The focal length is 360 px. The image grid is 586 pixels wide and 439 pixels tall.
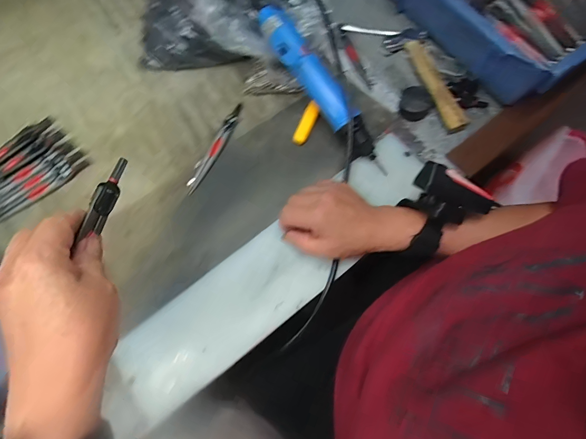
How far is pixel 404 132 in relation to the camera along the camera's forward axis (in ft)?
1.46

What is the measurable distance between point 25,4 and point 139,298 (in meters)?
0.47

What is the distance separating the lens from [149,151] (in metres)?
0.45

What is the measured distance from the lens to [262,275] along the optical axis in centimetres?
38.9

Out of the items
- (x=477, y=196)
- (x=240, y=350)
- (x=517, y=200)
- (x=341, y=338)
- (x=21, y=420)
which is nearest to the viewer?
(x=21, y=420)

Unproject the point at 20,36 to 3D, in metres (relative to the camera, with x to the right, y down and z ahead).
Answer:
(-0.386, -0.259, 0.503)

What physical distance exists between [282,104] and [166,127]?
0.15 meters

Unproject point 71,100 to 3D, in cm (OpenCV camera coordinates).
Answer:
(-29.8, -16.0, 47.9)

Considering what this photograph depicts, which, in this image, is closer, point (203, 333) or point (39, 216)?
point (203, 333)

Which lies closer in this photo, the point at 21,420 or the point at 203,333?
the point at 21,420

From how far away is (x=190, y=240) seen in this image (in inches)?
17.27

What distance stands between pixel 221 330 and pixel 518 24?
516mm

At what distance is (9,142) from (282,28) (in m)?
0.37

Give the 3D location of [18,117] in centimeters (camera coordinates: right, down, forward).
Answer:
(-36.5, -13.6, 47.3)

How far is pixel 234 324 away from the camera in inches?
15.10

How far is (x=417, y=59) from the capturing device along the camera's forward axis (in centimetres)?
46.2

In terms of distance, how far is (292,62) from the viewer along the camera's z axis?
412 mm

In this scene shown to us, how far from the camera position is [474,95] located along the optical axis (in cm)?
45.2

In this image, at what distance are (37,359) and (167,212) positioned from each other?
0.876ft

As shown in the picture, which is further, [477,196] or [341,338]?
[341,338]

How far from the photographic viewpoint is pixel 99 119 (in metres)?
0.47

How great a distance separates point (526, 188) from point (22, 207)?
38.85 inches

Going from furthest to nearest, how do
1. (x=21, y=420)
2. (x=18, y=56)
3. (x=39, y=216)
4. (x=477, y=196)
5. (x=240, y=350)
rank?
(x=18, y=56)
(x=39, y=216)
(x=240, y=350)
(x=477, y=196)
(x=21, y=420)
